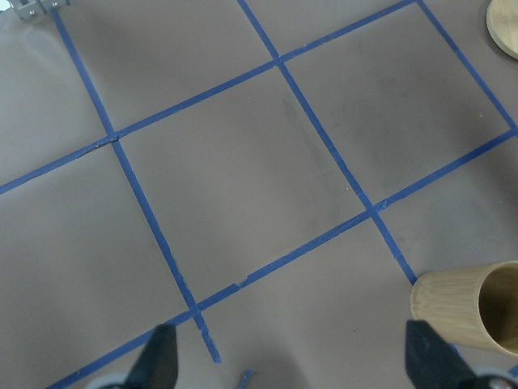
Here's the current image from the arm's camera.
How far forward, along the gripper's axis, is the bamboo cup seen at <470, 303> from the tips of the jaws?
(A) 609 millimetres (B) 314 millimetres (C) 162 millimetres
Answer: (C)
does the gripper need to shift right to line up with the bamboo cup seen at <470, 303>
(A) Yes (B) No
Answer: (A)
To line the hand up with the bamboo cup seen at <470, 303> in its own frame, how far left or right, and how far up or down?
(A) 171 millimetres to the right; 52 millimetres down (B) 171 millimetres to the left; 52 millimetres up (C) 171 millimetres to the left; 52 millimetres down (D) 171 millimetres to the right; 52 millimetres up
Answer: (A)
